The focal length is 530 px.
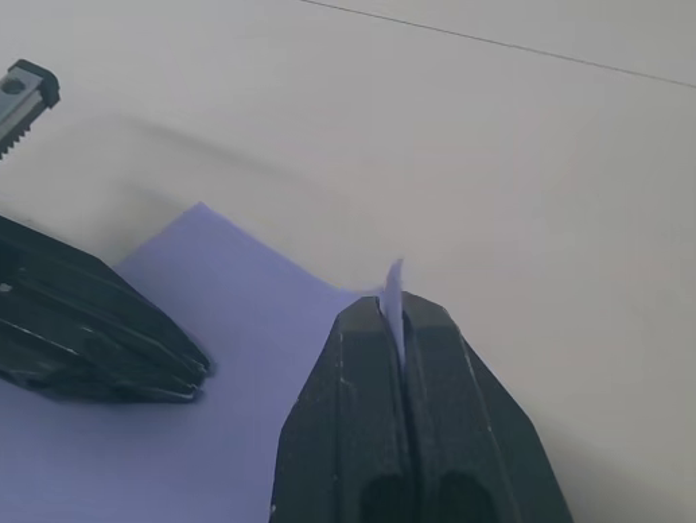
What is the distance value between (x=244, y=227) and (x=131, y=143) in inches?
2.76

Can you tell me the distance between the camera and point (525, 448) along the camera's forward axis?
0.063 metres

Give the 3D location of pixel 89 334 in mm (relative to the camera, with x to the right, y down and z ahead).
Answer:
(-61, 17, 124)

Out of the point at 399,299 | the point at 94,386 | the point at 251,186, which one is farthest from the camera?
the point at 251,186

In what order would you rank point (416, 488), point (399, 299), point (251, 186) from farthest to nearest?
point (251, 186) → point (399, 299) → point (416, 488)

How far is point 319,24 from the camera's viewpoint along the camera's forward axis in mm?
248

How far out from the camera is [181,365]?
0.127 meters

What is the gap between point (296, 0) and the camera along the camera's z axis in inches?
10.55

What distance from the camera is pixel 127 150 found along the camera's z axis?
0.196m

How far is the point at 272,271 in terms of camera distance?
15.0cm

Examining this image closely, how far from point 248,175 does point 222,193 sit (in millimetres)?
11

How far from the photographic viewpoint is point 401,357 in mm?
74

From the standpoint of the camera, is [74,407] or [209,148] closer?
[74,407]

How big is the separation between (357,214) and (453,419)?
105mm

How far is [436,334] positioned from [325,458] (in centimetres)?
2.5

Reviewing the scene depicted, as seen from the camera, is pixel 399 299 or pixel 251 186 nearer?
pixel 399 299

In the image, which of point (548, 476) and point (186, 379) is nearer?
point (548, 476)

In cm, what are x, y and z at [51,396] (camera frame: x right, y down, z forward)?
(-7.4, 3.4, 13.0)

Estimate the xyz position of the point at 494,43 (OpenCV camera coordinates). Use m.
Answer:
(0.063, -0.093, 0.224)

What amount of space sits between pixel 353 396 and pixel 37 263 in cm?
10.6

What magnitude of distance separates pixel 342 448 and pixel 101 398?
0.088 metres

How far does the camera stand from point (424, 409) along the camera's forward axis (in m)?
0.065

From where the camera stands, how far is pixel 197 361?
0.427 ft
